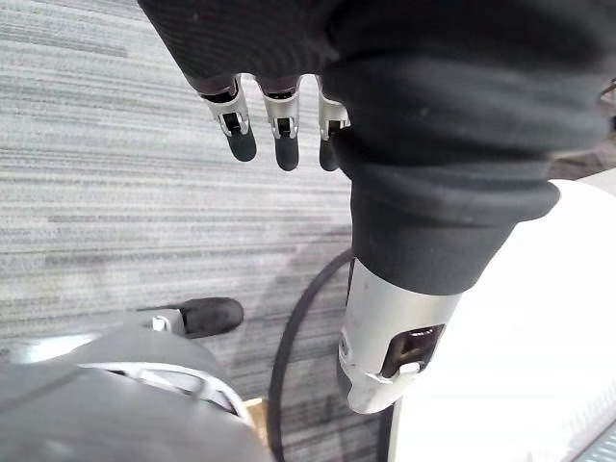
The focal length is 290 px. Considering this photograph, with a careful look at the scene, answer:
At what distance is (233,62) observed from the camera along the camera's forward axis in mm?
91

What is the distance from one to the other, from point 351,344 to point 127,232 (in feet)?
1.763

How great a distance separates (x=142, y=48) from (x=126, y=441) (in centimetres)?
72.6

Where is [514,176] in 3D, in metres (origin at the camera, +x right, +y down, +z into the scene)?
(0.041, -0.013, 0.061)

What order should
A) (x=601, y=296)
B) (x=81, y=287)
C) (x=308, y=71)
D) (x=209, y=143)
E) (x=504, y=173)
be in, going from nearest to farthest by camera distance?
(x=504, y=173), (x=308, y=71), (x=601, y=296), (x=81, y=287), (x=209, y=143)

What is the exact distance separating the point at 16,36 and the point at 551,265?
36.43 inches

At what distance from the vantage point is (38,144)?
48.9 centimetres

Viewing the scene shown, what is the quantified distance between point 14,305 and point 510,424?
0.662 meters

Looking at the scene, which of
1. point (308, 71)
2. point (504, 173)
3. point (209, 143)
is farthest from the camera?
point (209, 143)

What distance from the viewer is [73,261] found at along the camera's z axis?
473 millimetres

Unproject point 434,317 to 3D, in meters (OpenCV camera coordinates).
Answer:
(0.033, 0.022, 0.082)

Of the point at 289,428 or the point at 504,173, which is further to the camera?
the point at 289,428

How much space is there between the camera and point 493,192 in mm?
61

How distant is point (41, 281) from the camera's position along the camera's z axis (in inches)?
17.80

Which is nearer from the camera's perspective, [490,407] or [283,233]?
[490,407]

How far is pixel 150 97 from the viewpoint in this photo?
1.883 ft

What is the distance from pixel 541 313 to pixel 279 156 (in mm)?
328

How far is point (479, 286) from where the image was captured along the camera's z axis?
294mm

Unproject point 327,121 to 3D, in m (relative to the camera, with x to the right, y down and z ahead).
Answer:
(0.006, -0.059, 0.145)

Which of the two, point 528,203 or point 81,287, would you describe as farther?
point 81,287

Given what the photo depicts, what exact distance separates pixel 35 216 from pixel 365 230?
1.995ft

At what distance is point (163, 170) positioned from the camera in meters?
0.553

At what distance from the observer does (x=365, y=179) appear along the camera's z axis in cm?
6.9
